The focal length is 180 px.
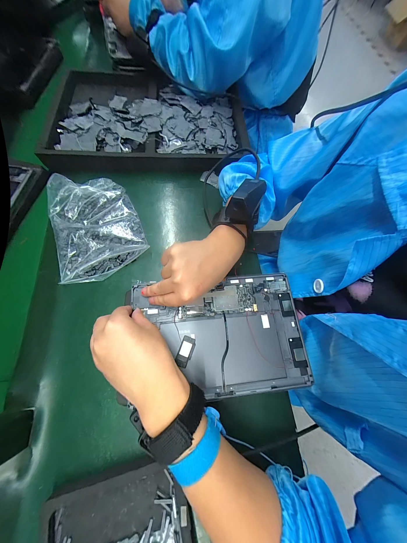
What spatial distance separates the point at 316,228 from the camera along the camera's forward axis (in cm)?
26.0

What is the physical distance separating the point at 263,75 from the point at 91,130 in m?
0.449

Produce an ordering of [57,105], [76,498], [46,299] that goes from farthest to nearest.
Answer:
[57,105], [46,299], [76,498]

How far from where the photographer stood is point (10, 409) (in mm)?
232

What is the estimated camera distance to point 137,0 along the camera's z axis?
356 mm

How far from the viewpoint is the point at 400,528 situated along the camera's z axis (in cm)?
12.7

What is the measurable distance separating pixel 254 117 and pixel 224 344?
64.9 cm

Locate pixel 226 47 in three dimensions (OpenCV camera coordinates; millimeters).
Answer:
(43, -422, 333)

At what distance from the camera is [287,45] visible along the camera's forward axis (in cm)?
42.1

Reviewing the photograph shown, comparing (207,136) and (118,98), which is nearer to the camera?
(207,136)

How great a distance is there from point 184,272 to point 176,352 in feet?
0.413

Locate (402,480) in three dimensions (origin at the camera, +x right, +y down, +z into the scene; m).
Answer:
(0.160, 0.168, 0.142)

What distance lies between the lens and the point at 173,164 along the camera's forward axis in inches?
14.85

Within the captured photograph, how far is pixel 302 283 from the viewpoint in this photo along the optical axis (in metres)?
0.281

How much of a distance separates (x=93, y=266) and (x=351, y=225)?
1.265 feet

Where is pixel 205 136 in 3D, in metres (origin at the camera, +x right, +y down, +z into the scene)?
(0.005, -0.305, 0.400)

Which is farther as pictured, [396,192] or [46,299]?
[46,299]

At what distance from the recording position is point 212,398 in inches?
9.26

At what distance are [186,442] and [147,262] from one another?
0.843ft

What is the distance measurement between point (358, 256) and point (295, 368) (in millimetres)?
176

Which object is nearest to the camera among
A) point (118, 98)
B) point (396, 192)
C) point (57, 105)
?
point (396, 192)

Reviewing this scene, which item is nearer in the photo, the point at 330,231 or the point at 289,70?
the point at 330,231

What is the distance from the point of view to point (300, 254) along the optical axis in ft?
0.962
